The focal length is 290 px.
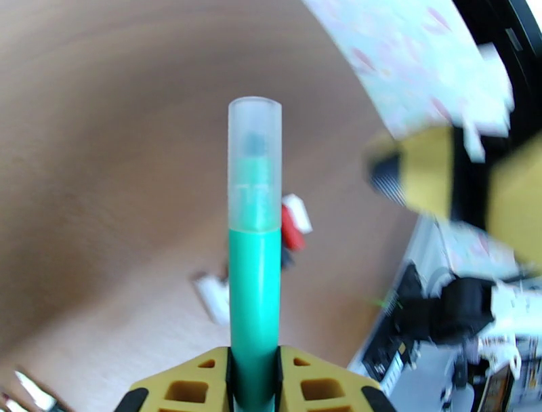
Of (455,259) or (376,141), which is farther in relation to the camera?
(455,259)

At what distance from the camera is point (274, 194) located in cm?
7.5

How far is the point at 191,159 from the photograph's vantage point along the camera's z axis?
0.722 ft

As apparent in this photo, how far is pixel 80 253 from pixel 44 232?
0.097 ft

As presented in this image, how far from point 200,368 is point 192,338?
0.13m

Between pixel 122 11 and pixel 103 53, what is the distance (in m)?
0.07

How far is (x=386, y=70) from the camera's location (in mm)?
474

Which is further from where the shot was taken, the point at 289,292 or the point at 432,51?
the point at 432,51

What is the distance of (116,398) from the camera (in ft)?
0.47

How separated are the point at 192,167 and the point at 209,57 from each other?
0.416 feet

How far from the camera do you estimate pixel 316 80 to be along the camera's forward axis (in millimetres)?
359

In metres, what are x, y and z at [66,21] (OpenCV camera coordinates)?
(-0.175, -0.178, 0.162)

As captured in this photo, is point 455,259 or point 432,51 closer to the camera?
point 432,51

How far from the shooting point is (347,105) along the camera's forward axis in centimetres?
39.5

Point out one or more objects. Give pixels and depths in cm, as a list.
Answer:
- green pen (255, 305): 7.6 cm

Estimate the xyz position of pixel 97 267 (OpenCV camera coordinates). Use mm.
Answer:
(-104, 34, 161)

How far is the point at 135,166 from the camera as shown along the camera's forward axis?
191 millimetres

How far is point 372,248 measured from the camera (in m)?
0.35
